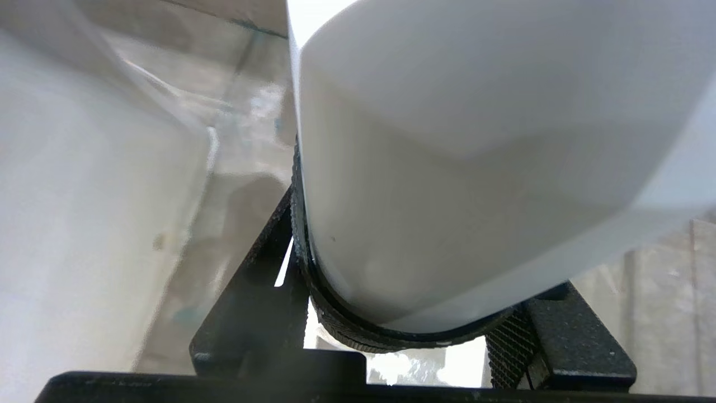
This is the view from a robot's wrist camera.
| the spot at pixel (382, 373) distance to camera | 34 cm. |
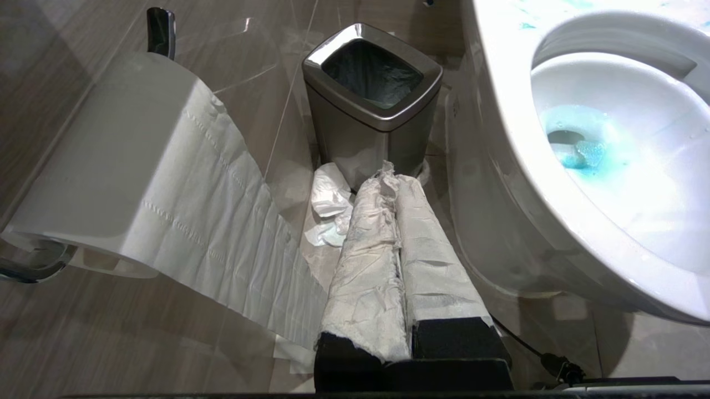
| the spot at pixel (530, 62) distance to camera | 45 cm. |
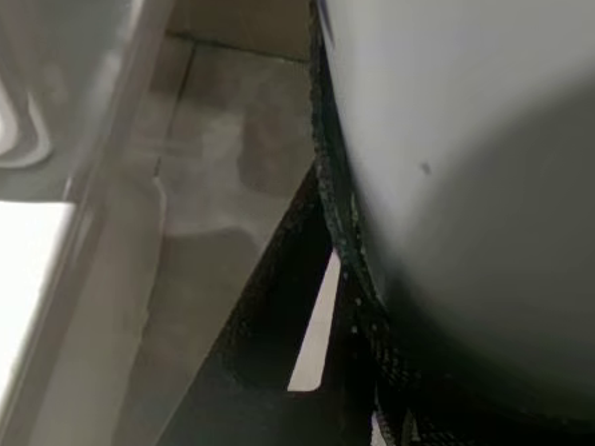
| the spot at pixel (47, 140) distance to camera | 29 cm. |
